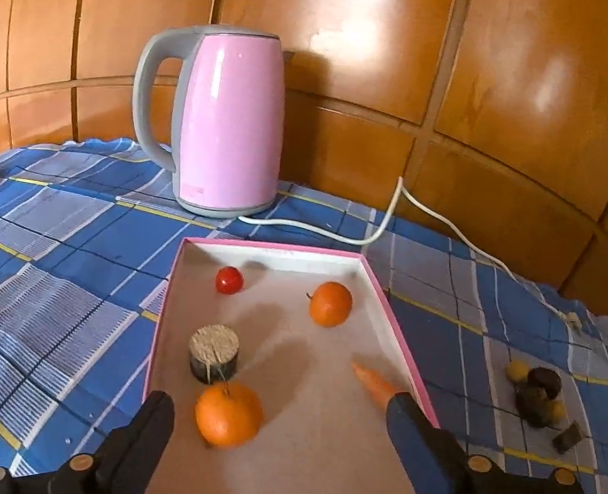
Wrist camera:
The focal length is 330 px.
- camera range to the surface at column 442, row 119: 18.3 inches
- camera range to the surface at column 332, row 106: 20.1 inches
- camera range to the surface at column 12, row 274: 10.1 inches
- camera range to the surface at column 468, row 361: 11.8 inches
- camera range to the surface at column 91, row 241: 13.0 inches
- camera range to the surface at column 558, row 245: 19.0 inches
